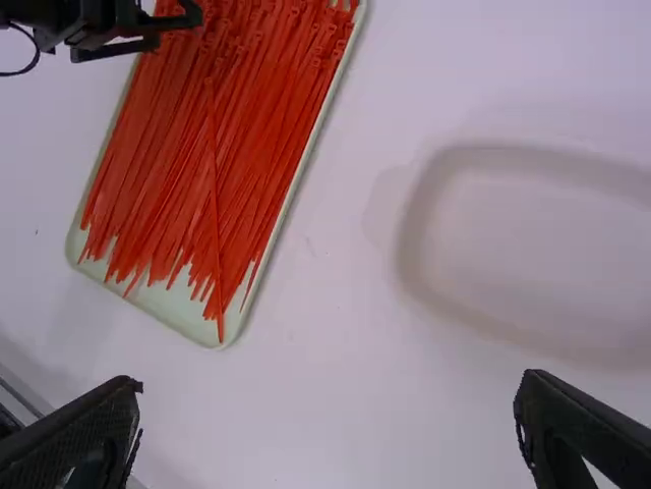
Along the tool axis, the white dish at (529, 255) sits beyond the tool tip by 19.3 cm.
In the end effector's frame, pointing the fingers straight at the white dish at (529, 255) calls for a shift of 14.8 cm to the right and 5.9 cm down.
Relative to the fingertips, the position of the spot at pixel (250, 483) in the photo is lower.
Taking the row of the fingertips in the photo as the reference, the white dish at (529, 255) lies above it.
